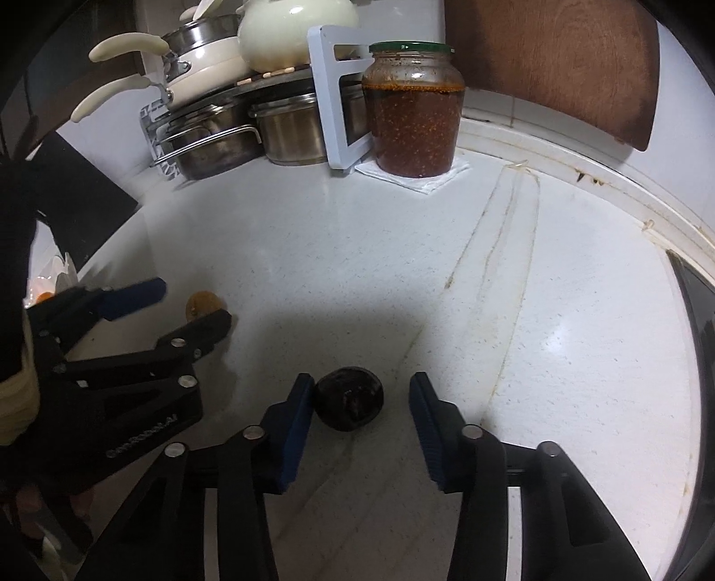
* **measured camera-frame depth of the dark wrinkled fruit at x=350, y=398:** 11 cm
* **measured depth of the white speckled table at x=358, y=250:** 19 cm
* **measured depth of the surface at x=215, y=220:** 25 cm
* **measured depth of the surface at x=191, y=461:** 6 cm
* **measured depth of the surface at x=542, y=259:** 17 cm
